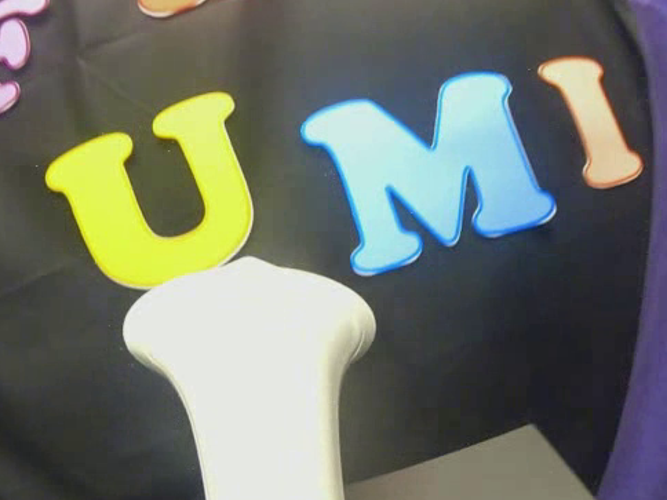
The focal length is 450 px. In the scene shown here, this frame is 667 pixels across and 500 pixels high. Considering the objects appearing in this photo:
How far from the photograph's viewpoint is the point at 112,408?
634 millimetres

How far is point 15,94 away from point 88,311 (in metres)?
0.46

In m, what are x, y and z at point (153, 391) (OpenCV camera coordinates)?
(-0.294, 0.255, 0.657)

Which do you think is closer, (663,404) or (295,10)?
(663,404)

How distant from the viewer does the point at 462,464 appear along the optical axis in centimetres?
26.6

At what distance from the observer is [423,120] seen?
704 millimetres

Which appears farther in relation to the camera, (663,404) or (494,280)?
(494,280)

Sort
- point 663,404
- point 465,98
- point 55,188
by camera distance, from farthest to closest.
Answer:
point 465,98
point 55,188
point 663,404

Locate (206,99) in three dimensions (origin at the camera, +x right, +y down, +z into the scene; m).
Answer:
(-0.194, -0.288, 0.677)

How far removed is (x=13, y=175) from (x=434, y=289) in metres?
0.72

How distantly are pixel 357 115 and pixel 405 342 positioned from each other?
428 mm

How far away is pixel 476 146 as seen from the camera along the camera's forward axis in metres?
0.71

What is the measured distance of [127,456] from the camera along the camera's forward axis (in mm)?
638

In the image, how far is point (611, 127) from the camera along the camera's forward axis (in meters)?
0.72

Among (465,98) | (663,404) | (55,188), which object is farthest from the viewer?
(465,98)

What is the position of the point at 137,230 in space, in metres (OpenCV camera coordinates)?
(-0.301, -0.046, 0.660)

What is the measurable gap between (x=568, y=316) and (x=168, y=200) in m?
0.71

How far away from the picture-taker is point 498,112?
0.71 metres

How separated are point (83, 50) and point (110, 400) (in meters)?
0.69

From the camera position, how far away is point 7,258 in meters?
0.58

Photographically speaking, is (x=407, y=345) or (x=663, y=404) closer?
(x=663, y=404)

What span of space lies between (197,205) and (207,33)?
13.87 inches

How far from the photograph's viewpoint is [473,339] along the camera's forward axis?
2.383 ft
